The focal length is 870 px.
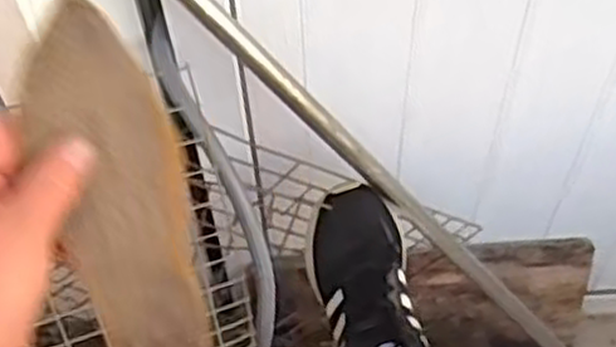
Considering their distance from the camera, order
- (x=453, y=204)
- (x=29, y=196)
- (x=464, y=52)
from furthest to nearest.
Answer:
(x=453, y=204) > (x=464, y=52) > (x=29, y=196)

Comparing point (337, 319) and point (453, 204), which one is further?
point (453, 204)

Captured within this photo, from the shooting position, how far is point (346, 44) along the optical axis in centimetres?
82.1

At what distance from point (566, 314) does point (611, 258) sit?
0.333ft

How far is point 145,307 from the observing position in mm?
447

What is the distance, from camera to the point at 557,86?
2.816 ft

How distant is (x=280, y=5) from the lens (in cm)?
74.5

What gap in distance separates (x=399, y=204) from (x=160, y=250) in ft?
1.507

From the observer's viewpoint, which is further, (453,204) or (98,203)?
(453,204)

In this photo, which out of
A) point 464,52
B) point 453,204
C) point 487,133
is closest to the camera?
point 464,52

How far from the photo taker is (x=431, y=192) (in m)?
1.011

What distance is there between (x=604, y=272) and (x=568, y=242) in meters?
0.103

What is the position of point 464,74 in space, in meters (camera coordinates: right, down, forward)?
(0.153, -0.096, 0.844)

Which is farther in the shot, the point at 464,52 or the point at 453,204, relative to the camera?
the point at 453,204

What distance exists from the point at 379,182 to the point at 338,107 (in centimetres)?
10.4

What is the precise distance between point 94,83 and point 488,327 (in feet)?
3.077

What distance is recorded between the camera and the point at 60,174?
395mm

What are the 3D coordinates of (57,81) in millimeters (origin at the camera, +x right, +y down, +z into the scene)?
(-114, -42, 396)

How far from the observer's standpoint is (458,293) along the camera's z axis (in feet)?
3.862

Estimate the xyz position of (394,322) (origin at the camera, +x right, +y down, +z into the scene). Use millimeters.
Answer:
(81, 139, 826)

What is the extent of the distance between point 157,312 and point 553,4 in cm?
46.9

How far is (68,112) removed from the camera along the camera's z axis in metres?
0.403

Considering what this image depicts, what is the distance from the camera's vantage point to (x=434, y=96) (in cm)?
87.1
